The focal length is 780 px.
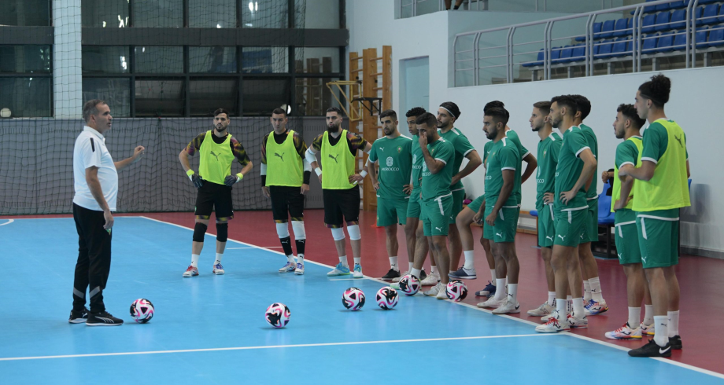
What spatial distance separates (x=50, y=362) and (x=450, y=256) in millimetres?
4538

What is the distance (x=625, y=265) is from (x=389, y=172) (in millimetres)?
3575

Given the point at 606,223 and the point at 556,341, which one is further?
the point at 606,223

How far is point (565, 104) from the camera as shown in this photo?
6.54 meters

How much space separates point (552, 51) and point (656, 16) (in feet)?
6.72

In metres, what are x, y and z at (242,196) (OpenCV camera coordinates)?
(-3.13, 0.09, 20.58)

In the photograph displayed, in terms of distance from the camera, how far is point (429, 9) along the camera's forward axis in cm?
1855

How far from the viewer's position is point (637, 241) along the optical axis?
624cm

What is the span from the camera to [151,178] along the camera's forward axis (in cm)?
2000

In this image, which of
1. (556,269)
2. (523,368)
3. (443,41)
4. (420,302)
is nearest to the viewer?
(523,368)

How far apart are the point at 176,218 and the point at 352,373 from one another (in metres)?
13.5

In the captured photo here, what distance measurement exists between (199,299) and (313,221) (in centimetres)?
954

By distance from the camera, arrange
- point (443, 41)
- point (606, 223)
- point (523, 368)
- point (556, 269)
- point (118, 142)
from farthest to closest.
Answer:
point (118, 142)
point (443, 41)
point (606, 223)
point (556, 269)
point (523, 368)

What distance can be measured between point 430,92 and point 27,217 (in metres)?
9.87

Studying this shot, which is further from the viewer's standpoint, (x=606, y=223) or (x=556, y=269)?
(x=606, y=223)

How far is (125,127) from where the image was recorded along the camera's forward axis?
1980 cm

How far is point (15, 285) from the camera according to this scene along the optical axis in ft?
29.2

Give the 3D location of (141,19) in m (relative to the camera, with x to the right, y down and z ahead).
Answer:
(-5.64, -4.43, 20.05)

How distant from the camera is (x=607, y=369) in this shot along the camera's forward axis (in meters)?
5.40

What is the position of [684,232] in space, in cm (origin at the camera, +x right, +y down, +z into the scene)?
(481, 59, 1172)

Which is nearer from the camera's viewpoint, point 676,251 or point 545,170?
point 676,251

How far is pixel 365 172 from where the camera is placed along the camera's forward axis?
33.2 feet

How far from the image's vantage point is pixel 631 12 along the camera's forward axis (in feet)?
54.7
